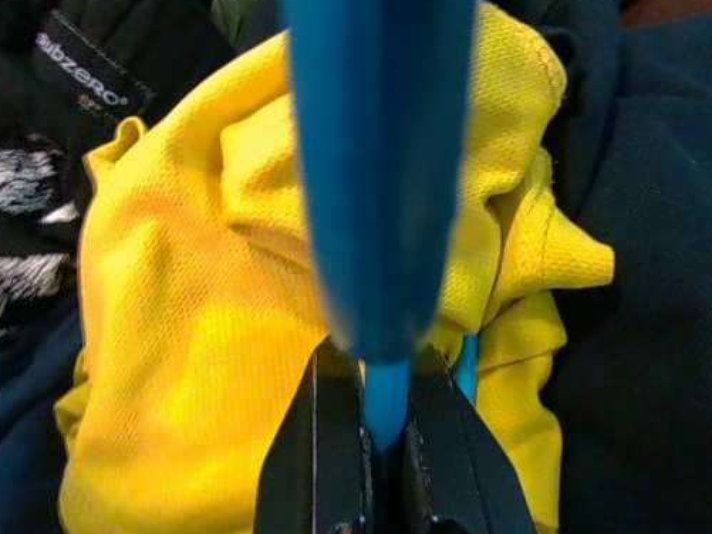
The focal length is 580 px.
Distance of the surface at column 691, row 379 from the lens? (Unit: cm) about 13 centimeters
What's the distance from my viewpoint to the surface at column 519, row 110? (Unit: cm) about 13 centimeters
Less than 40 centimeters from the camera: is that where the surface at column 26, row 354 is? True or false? true
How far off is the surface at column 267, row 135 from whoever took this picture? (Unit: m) about 0.12 meters
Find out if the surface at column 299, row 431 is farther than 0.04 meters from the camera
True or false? true
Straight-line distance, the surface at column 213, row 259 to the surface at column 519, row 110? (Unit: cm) about 8 centimeters
